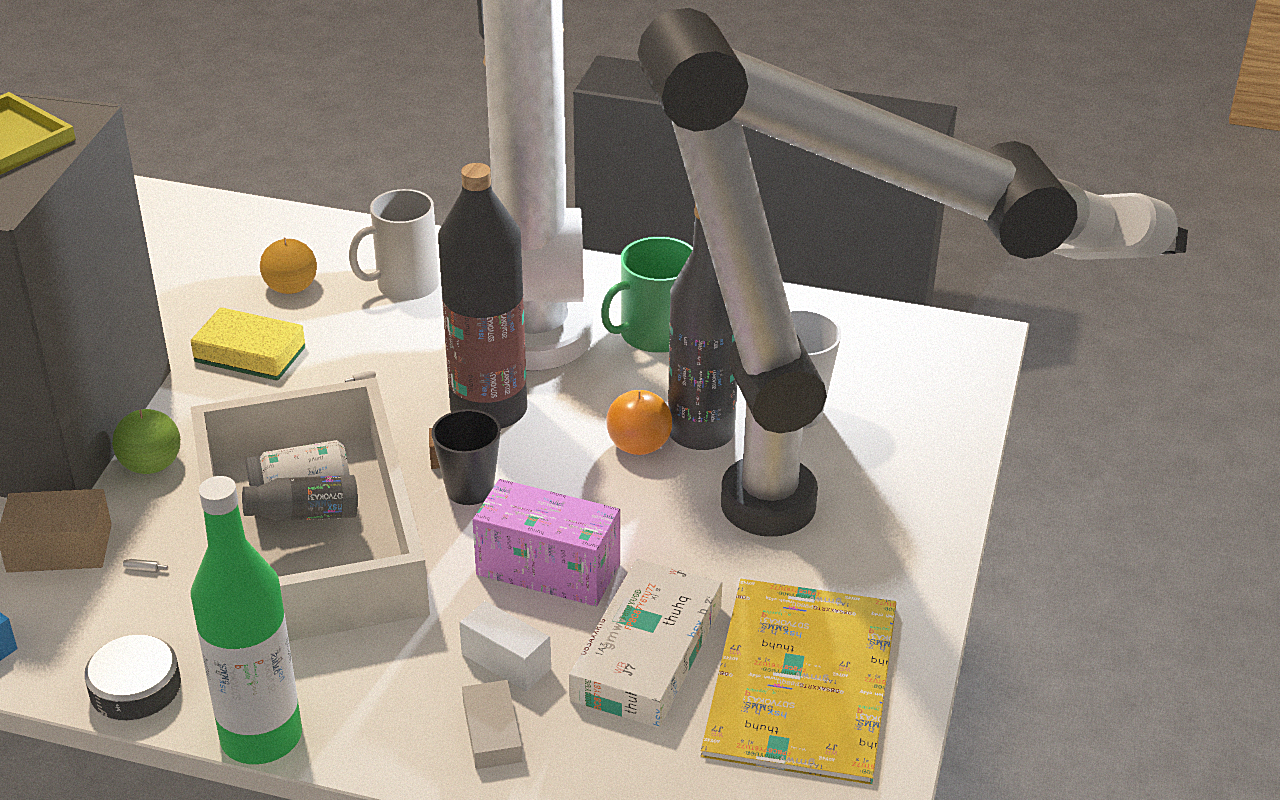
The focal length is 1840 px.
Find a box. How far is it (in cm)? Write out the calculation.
Pixel: (646, 643)
Edge pixels: (602, 619), (691, 664)
Apparent size = √((691 - 602)² + (664 - 619)²) = 100 px
Actual size ≈ 9.8 cm
Depth = focal length × actual size / apparent size = 1840 × 9.8 / 100 = 180.3 cm
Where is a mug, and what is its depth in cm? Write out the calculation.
Pixel: (401, 245)
Edge pixels: (388, 191), (396, 299)
Apparent size = √((396 - 388)² + (299 - 191)²) = 108 px
Actual size ≈ 13.2 cm
Depth = focal length × actual size / apparent size = 1840 × 13.2 / 108 = 224.9 cm
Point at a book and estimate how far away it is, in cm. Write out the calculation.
Pixel: (802, 681)
Edge pixels: (720, 668), (884, 692)
Apparent size = √((884 - 720)² + (692 - 668)²) = 166 px
Actual size ≈ 15.7 cm
Depth = focal length × actual size / apparent size = 1840 × 15.7 / 166 = 174.0 cm
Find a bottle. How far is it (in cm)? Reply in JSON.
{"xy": [303, 498], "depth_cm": 185.2}
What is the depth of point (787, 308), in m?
1.78
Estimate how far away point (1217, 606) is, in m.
3.01
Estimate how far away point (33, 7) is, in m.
4.67
